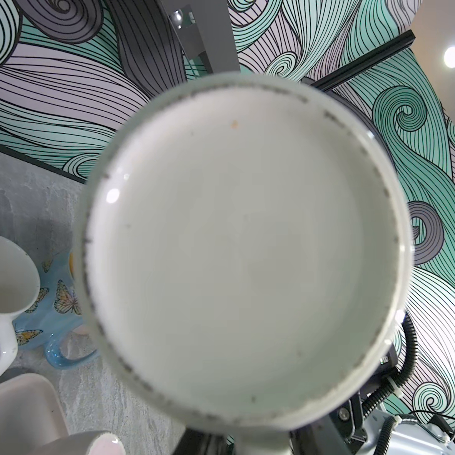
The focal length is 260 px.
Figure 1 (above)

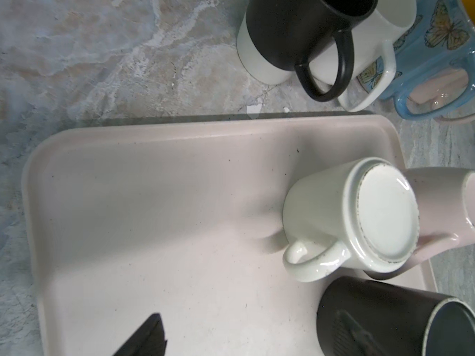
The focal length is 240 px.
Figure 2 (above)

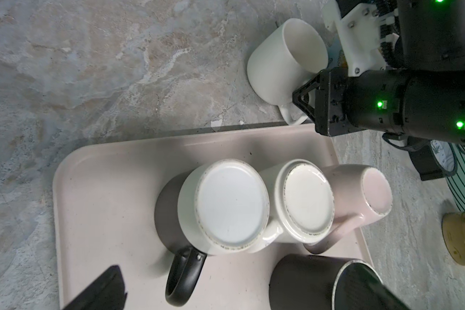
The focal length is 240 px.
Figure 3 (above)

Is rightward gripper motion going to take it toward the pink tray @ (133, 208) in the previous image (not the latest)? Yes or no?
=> no
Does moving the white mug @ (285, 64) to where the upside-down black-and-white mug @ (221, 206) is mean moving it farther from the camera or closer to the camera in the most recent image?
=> closer
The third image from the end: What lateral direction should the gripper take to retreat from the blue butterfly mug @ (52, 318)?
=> right
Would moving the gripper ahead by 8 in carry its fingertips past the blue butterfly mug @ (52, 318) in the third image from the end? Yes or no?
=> yes
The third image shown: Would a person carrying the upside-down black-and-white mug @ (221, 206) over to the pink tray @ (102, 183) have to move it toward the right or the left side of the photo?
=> left
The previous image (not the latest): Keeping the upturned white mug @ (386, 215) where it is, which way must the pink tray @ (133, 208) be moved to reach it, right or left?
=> right
